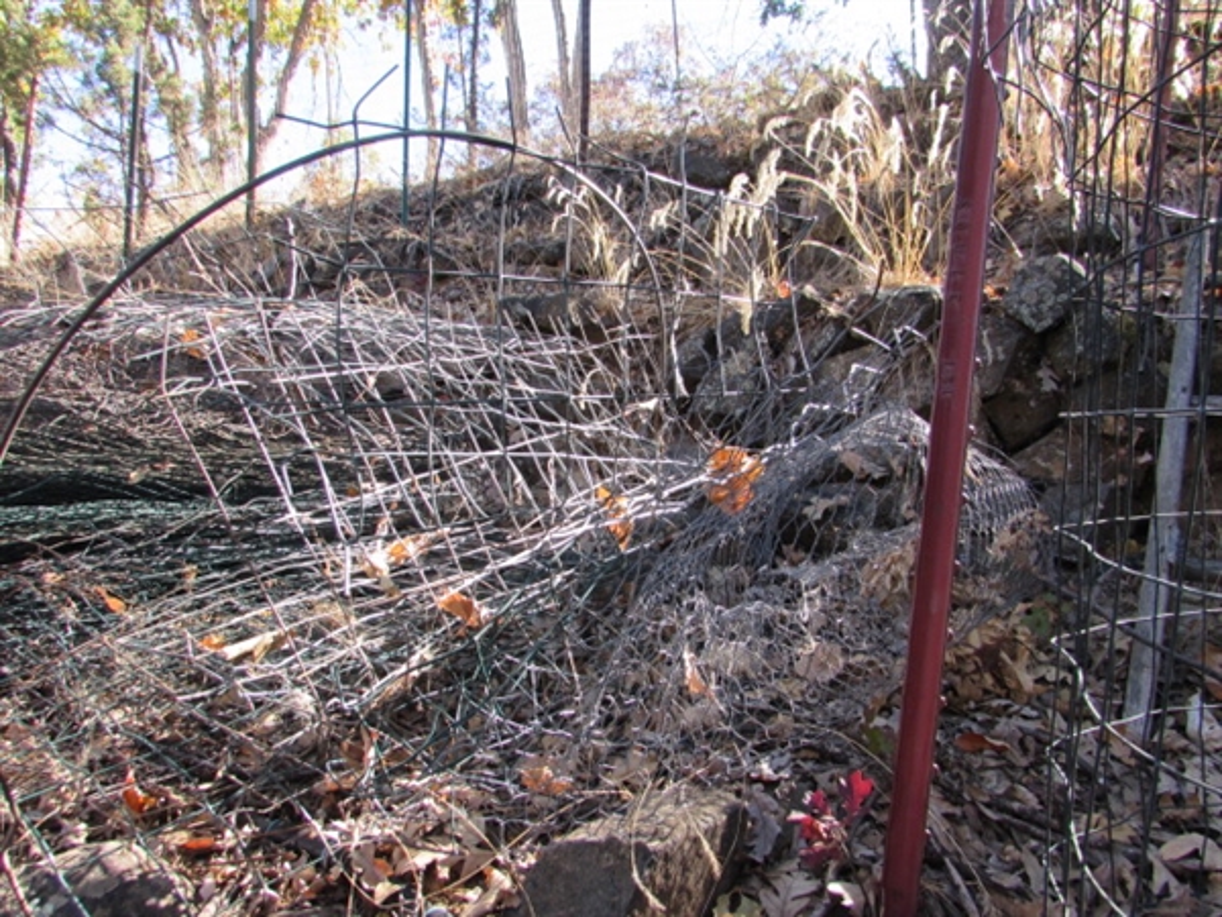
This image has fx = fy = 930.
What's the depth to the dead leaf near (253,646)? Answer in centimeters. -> Estimated at 137 centimetres.
